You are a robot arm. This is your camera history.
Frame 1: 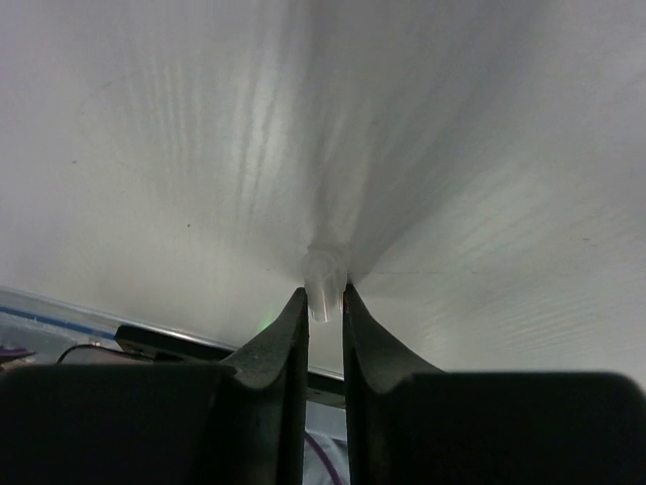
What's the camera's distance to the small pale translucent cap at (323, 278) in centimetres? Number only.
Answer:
14.0
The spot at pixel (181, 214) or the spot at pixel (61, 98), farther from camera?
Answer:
spot at pixel (181, 214)
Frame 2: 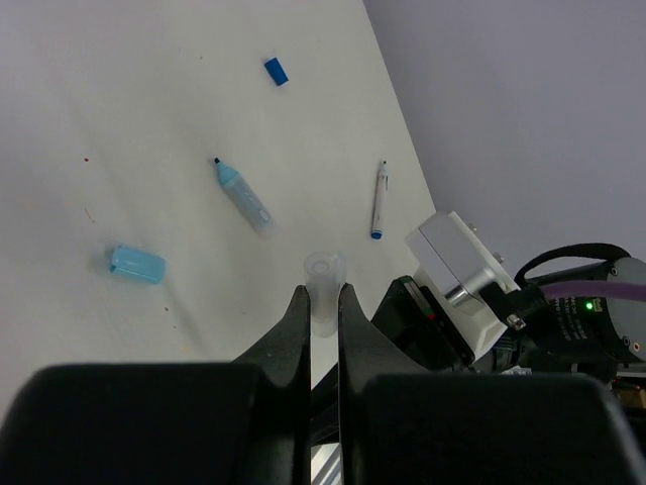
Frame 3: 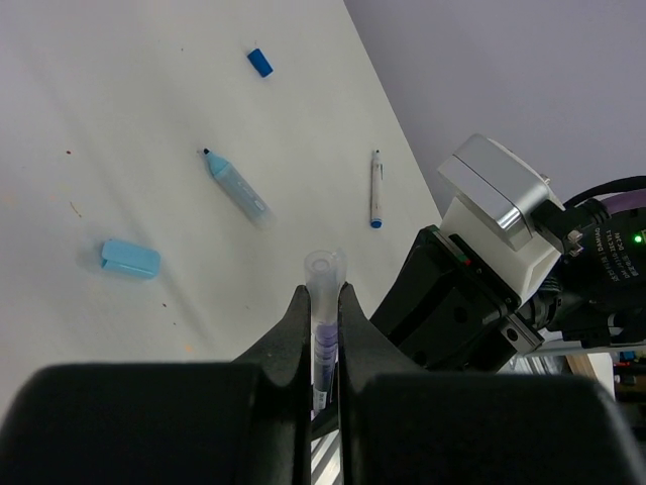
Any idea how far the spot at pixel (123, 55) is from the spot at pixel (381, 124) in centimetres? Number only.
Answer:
43.4
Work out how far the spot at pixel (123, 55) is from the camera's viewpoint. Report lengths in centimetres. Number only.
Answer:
35.2
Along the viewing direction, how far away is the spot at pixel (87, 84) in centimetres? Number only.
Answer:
32.0
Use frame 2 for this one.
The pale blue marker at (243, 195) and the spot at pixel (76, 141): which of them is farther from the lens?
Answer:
pale blue marker at (243, 195)
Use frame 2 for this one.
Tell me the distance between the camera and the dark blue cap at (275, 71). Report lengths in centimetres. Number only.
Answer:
48.2
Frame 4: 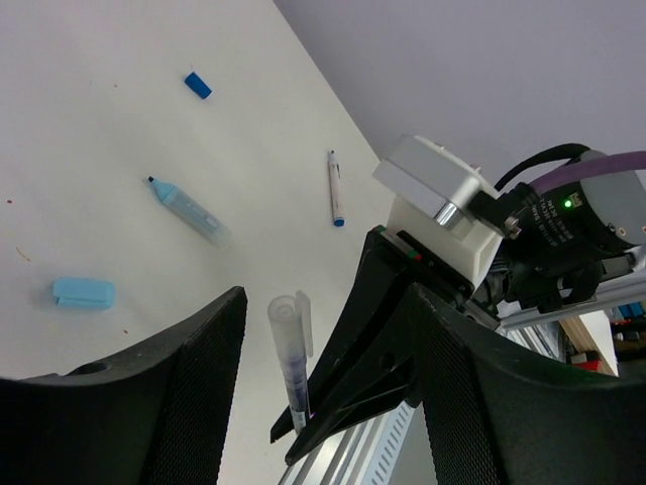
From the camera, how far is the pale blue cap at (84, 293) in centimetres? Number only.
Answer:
31.0
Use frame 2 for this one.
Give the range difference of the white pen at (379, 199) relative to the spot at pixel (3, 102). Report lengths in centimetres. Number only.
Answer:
33.7
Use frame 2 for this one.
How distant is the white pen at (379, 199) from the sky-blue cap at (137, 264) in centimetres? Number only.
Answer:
38.7
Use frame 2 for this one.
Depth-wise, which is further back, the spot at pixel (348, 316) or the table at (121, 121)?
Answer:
table at (121, 121)
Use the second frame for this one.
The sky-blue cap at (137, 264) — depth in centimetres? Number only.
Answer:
31.5
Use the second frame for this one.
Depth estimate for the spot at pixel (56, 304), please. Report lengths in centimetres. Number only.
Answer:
28.1
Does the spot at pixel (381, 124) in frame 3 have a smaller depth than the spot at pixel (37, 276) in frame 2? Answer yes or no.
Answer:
No.
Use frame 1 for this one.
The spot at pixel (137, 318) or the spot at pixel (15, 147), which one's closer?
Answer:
spot at pixel (15, 147)
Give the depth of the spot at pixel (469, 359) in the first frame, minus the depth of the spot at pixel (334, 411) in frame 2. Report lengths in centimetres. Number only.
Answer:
-3.4
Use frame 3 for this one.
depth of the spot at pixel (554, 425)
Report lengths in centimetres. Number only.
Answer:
3.1
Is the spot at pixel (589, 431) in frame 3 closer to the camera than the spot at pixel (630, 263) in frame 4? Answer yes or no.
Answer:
Yes.
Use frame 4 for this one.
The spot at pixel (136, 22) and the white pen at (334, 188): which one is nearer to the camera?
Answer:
spot at pixel (136, 22)
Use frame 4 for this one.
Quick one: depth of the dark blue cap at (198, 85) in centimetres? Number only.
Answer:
48.8
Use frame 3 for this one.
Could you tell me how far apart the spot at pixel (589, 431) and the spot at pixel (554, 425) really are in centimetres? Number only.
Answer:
0.3
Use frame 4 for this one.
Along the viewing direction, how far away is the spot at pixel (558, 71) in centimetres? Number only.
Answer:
62.5
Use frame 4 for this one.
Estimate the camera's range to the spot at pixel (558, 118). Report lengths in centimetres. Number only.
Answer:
65.7
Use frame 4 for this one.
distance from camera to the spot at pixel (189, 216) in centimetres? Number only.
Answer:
41.2
